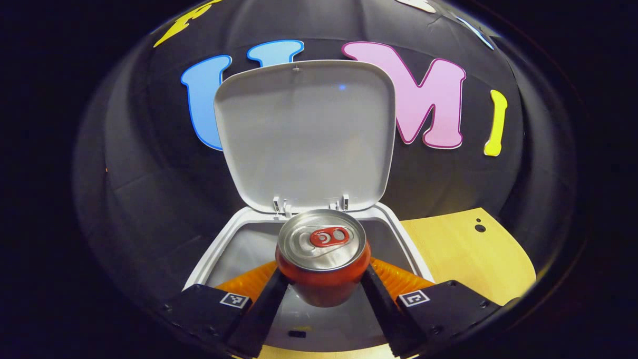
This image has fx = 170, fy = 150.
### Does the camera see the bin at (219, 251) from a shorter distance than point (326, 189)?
yes

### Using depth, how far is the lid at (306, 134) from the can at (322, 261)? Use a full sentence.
As the crow flies, the lid at (306, 134) to the can at (322, 261) is 14.1 cm.

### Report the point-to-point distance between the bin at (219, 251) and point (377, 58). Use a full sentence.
The distance from the bin at (219, 251) to point (377, 58) is 48.6 cm.

